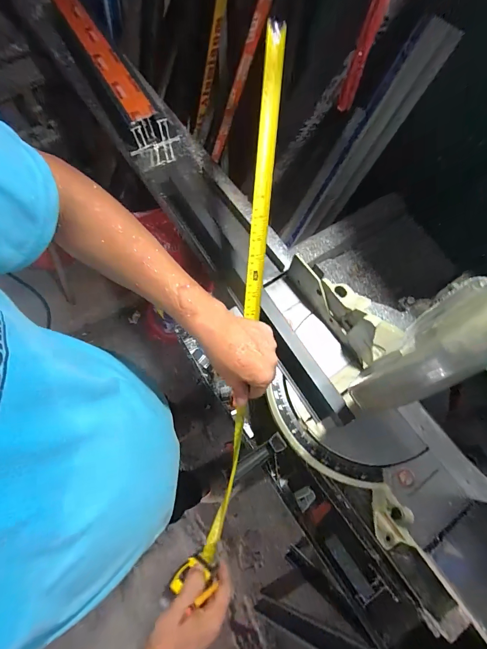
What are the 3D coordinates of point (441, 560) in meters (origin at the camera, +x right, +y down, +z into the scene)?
(0.418, 0.497, 0.667)

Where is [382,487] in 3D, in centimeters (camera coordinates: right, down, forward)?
(21.1, 24.7, 48.0)

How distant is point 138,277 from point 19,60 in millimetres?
1071

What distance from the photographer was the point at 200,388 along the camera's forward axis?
1.461m

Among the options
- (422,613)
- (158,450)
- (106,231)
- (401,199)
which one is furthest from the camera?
(401,199)

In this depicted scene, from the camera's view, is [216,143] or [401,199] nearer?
[401,199]

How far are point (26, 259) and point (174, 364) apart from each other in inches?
47.66

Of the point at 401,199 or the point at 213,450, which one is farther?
the point at 213,450

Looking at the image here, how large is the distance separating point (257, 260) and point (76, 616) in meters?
0.435

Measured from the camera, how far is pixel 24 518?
218 millimetres

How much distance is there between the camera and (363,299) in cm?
49.1

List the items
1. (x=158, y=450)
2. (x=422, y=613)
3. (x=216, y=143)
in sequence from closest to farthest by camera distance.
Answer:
(x=158, y=450) < (x=422, y=613) < (x=216, y=143)

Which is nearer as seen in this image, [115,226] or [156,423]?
[115,226]

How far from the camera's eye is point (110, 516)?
294 mm

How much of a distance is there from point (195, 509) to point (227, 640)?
1.362ft

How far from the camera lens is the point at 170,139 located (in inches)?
27.46

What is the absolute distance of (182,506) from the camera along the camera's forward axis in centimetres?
115.4

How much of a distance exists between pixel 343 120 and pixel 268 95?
14.86 inches

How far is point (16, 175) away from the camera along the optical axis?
26.1cm

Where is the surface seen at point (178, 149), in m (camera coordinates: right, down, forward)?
(-0.145, -0.387, 0.700)

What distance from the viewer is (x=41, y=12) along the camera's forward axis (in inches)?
31.93

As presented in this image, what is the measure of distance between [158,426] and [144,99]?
64.6 cm

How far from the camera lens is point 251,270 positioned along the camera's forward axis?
0.434 m
